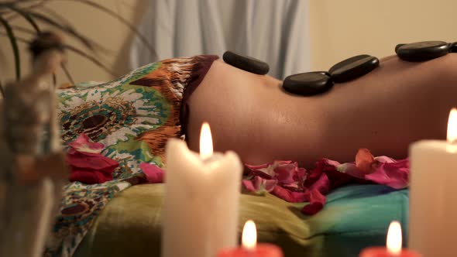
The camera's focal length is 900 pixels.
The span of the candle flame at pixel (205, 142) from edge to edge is 0.011 m.
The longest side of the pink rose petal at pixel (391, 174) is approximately 0.056 m.
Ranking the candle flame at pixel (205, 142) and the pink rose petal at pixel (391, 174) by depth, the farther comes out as the pink rose petal.
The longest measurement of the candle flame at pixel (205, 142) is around 0.031 m.
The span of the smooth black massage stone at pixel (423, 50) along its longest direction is 0.076 m.
